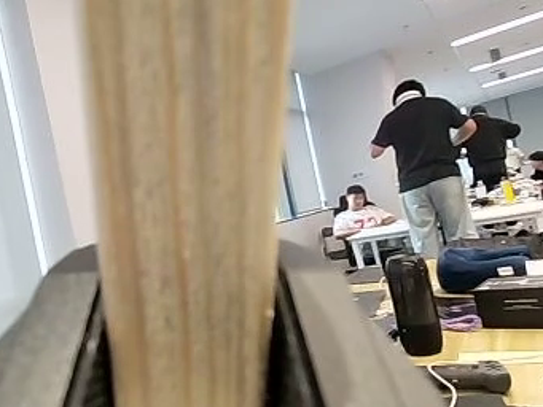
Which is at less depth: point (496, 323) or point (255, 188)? point (255, 188)
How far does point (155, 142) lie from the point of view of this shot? 5.8 centimetres
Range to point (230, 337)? 6.7 centimetres
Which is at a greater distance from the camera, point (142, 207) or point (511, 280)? point (511, 280)
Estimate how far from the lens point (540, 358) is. 98.1 centimetres
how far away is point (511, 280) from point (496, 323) 12.0 centimetres
